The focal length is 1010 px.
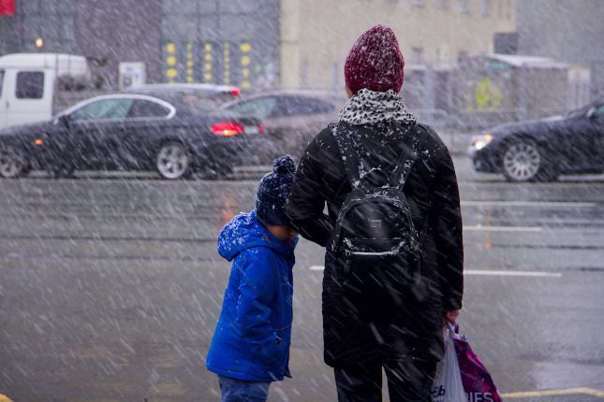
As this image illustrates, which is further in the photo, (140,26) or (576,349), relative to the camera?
(140,26)

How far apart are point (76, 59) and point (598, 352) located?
19079 millimetres

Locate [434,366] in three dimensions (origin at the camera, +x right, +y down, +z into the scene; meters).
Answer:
(0.43, 0.54, 3.28)

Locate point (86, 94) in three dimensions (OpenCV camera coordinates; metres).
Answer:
(-4.67, -2.31, 21.94)

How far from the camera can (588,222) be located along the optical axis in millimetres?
12180

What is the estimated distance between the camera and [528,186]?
16781 millimetres

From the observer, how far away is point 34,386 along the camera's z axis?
5.40 metres

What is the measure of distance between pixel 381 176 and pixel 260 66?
33.4 meters

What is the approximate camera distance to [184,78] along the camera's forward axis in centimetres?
3681

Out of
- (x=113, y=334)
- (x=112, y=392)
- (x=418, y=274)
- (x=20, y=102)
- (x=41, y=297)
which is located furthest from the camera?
(x=20, y=102)

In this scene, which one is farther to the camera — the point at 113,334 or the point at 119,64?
the point at 119,64

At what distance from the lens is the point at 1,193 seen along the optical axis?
51.1ft

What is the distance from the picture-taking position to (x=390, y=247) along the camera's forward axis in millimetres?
3096

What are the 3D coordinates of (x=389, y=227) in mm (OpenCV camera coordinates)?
(266, 81, 3088)

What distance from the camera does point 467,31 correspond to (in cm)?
4503

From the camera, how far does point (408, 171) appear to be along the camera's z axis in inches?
125

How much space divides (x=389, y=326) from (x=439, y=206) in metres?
0.43

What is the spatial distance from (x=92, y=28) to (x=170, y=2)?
3088mm

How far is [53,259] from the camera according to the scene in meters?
9.44

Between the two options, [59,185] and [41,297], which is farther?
[59,185]

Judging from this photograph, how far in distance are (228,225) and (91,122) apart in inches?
589

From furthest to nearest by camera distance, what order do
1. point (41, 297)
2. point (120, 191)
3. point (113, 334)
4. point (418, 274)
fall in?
point (120, 191)
point (41, 297)
point (113, 334)
point (418, 274)

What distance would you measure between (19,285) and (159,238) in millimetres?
2706
